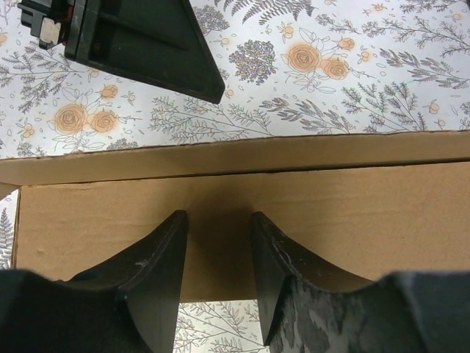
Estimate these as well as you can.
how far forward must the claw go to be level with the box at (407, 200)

9mm ahead.

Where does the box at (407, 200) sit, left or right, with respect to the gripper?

Right.

